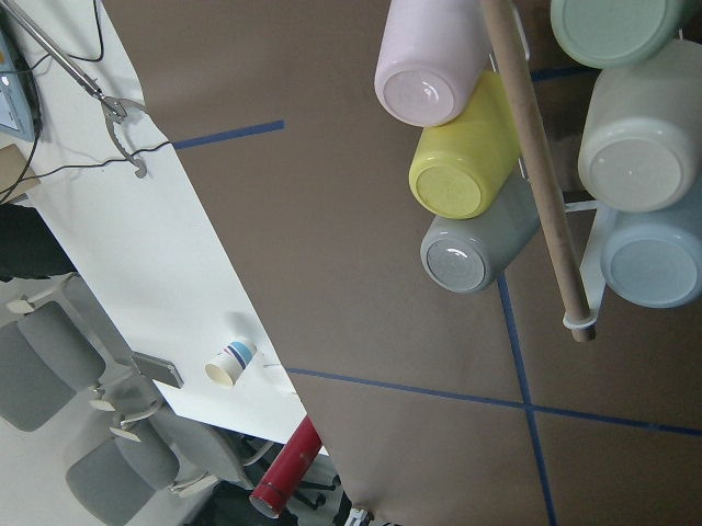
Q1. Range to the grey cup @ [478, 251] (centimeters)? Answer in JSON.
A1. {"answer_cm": 34.6}

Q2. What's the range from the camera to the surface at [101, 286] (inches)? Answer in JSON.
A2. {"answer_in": 49.3}

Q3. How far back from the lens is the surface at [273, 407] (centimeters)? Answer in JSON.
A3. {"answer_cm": 118.6}

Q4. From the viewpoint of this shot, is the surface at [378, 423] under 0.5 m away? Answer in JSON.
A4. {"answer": false}

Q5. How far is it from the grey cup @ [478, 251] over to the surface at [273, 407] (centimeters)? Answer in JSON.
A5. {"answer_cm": 94.5}

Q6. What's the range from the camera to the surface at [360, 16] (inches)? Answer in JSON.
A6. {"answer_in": 18.0}

